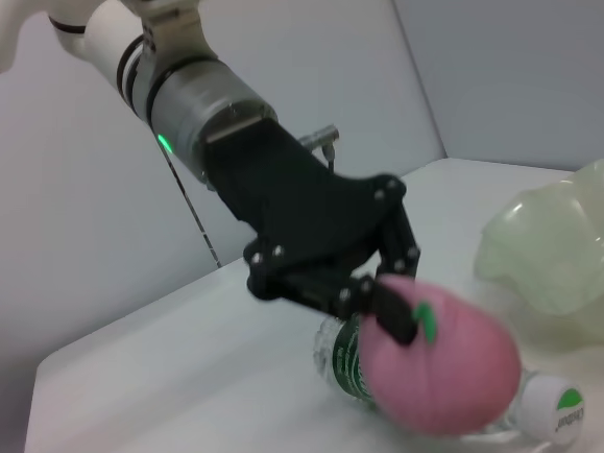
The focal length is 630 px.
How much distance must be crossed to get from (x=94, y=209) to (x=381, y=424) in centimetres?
51.3

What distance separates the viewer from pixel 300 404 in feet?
1.50

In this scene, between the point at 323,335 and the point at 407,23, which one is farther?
the point at 407,23

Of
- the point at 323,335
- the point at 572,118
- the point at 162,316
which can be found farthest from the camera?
the point at 162,316

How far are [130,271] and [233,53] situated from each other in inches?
12.05

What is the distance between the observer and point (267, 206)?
0.30 m

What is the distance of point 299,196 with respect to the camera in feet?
1.01

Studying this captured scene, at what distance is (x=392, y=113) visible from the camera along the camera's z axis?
86.9cm

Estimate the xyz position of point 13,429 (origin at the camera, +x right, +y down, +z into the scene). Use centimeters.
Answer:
(-36.1, 25.4, 80.3)

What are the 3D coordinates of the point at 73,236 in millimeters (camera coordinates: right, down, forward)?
(-279, 12, 785)

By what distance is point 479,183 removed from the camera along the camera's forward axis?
741 mm

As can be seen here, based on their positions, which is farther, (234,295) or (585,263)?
(234,295)

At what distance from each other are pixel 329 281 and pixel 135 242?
22.57 inches

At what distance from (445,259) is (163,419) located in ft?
0.94

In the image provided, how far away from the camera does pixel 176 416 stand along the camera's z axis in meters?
0.51

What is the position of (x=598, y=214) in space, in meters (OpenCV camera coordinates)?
(0.231, -0.009, 0.491)

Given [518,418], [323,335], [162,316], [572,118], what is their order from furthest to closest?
[162,316] → [572,118] → [323,335] → [518,418]

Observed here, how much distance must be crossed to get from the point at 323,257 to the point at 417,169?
0.63 metres

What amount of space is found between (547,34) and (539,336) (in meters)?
0.33

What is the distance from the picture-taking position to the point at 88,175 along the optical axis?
778 mm

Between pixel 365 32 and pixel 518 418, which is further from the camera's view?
pixel 365 32

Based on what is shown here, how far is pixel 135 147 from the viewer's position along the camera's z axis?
790 millimetres

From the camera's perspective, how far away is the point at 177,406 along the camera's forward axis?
528 millimetres
